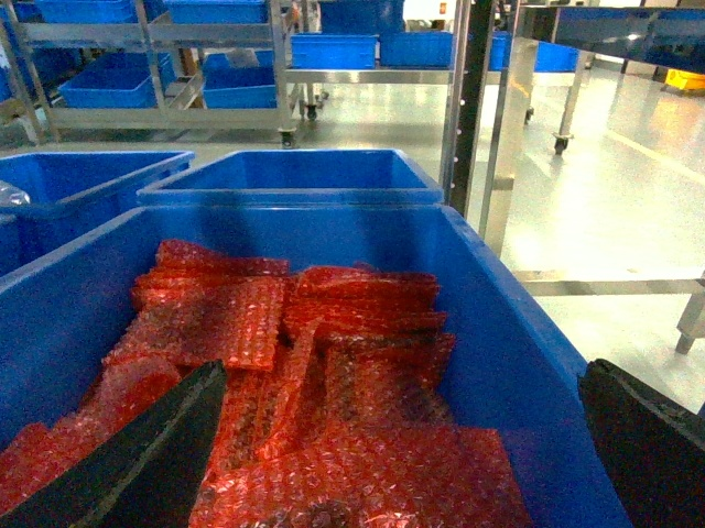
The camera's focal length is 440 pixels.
[request] teleop check: sideways distance from claw to the red bubble-wrap bags at column 331, row 363?
[reply] left by 0.037 m
[request] How far is the red bubble-wrap bags at column 331, row 363 in front of your fingers, counting only the gripper's forward direction?
[reply] ~0.207 m
